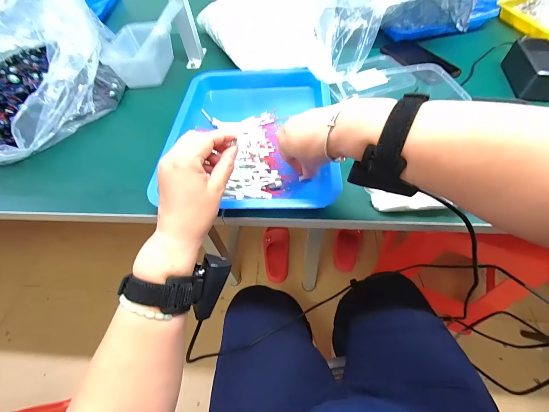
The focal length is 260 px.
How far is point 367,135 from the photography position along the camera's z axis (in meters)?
0.220

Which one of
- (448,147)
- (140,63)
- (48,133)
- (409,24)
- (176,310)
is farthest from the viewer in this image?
(409,24)

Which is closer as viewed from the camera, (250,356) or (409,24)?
(250,356)

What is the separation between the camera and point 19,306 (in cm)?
101.5

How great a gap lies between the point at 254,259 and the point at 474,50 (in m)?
0.925

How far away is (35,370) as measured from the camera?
3.474 feet

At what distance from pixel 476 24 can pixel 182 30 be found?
662mm

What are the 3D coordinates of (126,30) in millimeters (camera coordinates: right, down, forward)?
(-332, -393, 576)

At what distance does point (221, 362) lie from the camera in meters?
0.481

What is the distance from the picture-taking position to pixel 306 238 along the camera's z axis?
106.9 cm

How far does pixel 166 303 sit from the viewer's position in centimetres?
24.1

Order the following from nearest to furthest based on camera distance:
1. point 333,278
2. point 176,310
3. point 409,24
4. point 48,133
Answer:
point 176,310
point 48,133
point 409,24
point 333,278

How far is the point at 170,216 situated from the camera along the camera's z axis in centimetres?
24.7

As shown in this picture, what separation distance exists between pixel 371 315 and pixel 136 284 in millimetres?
444

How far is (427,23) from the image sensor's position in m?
0.577

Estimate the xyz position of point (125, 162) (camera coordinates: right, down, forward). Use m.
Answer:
(-0.378, -0.111, 0.653)

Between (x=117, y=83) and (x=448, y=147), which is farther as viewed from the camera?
(x=117, y=83)

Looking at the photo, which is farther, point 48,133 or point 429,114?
point 48,133

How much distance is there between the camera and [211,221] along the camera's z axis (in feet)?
0.898

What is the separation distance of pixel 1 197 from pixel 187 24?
0.487 m

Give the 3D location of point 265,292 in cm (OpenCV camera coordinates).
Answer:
(-2.0, 18.8, 55.7)

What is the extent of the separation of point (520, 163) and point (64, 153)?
70.6 cm

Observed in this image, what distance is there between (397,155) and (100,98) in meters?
0.543
